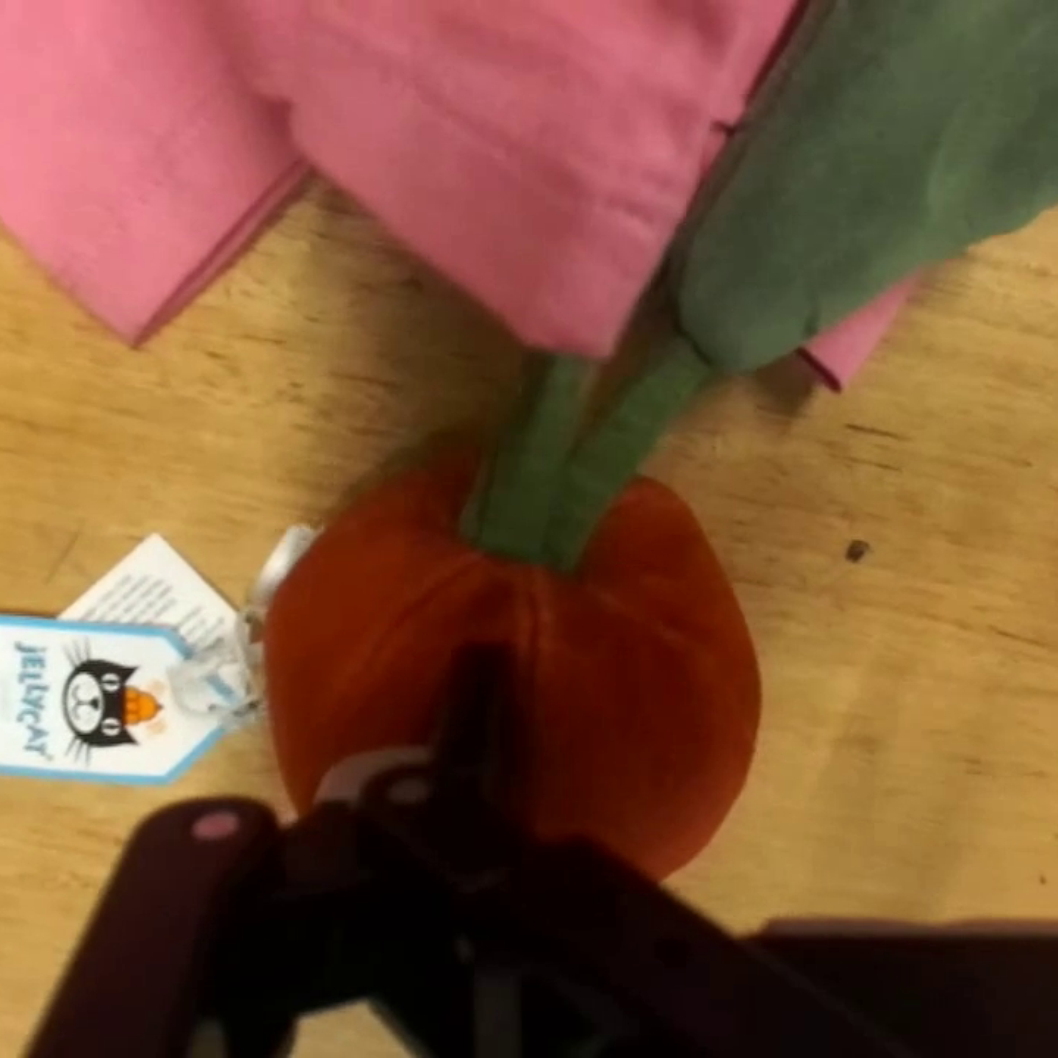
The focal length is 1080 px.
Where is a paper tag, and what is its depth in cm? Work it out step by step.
Pixel: (66, 717)
Edge pixels: (80, 778), (91, 624)
Size in the image = √((91 - 80)² + (778 - 624)²) = 154 px
Physical size ≈ 3.2 cm
Distance = focal length × physical size / size in the image = 1080 × 3.2 / 154 = 22.4 cm
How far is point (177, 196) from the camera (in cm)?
18.1
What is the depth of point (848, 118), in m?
0.14
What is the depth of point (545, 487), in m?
0.17
